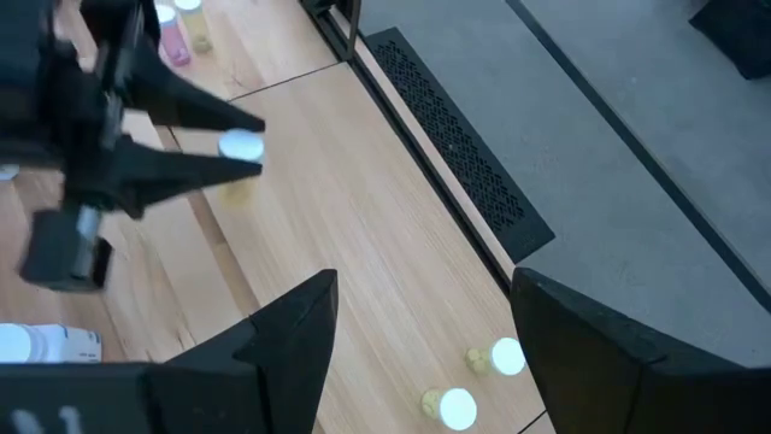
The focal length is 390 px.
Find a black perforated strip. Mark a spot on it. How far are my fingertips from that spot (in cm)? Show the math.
Where the fingertips would meet: at (428, 286), depth ≈ 10.9 cm
Black perforated strip: at (464, 152), depth ≈ 82.2 cm
Forward = object depth - fingertip depth = 82.2 - 10.9 = 71.3 cm
Right of the fingertips ≈ 14.4 cm
Down from the fingertips ≈ -15.9 cm
Total distance = sqrt(forward^2 + right^2 + down^2) = sqrt(71.3^2 + 14.4^2 + (-15.9)^2) = 74.5 cm
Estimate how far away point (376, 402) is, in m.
0.319
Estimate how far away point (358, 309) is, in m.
0.345
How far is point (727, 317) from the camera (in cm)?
145.6
